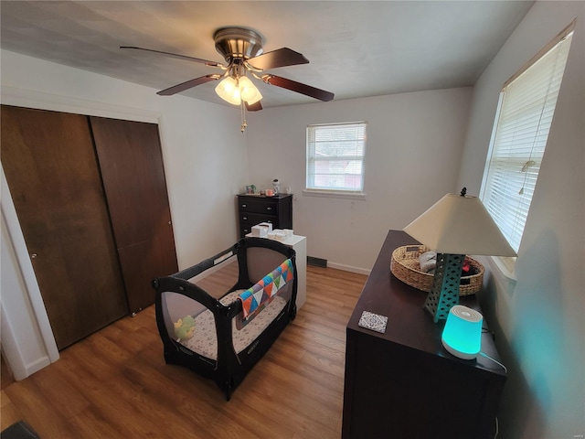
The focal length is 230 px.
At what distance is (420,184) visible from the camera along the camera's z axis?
2.78 meters

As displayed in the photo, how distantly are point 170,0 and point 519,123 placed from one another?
1.86 metres

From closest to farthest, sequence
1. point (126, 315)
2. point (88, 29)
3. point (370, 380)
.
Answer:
1. point (370, 380)
2. point (88, 29)
3. point (126, 315)

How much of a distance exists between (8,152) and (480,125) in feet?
11.8

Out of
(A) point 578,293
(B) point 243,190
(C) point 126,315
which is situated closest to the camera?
(A) point 578,293

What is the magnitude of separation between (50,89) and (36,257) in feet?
4.27

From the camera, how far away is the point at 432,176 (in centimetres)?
271

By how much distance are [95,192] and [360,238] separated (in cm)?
303

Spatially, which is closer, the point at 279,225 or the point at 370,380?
the point at 370,380

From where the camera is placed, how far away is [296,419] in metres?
1.43

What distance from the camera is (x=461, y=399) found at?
843mm

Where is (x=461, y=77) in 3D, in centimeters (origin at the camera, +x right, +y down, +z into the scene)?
(156, -131, 209)

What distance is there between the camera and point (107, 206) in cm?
214

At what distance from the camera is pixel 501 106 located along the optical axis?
1.53 metres

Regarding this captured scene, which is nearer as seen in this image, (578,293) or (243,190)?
(578,293)

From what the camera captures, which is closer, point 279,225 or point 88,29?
point 88,29

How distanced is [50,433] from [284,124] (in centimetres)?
358

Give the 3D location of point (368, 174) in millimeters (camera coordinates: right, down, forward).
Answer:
(1006, -596, 2990)

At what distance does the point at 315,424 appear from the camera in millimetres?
1402

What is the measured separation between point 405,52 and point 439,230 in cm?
140

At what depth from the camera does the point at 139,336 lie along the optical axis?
2.12m

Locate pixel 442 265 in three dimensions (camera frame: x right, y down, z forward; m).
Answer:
(0.68, 0.21, 1.03)

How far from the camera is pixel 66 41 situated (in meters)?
1.42
